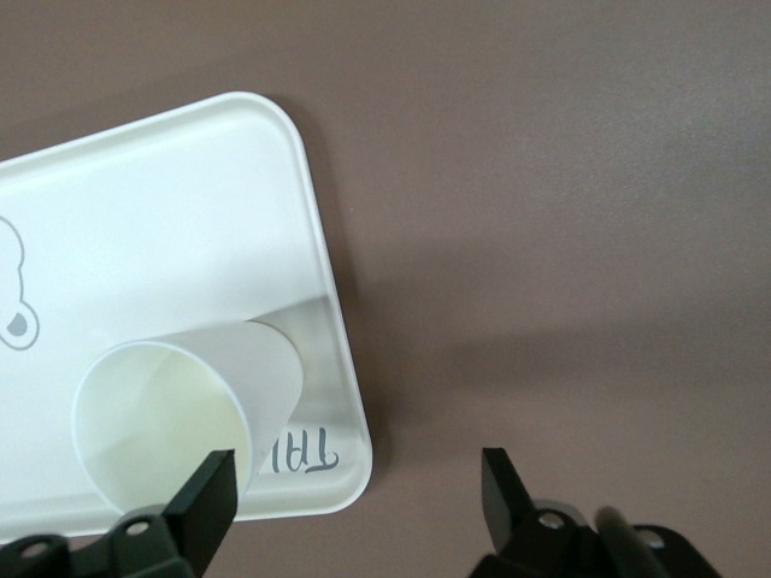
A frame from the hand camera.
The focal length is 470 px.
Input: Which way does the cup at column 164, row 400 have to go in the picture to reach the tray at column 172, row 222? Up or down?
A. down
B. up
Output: B. up
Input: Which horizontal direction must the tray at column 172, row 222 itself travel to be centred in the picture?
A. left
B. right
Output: B. right
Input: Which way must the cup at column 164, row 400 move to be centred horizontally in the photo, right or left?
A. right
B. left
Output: A. right
